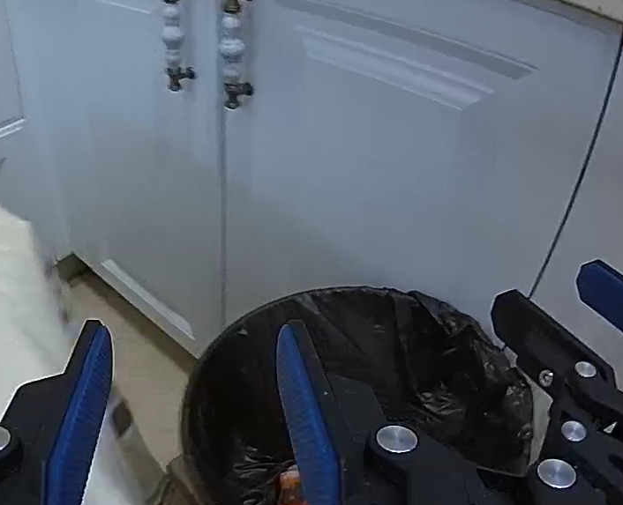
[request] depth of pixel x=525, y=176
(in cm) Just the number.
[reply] 37.6
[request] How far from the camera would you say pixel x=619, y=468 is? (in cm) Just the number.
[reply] 10.9
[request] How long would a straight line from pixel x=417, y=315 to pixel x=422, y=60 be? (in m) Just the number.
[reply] 0.219
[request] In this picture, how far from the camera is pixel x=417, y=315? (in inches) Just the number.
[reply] 18.9
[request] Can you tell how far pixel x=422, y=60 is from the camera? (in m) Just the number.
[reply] 0.377
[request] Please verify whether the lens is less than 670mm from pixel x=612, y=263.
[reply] Yes
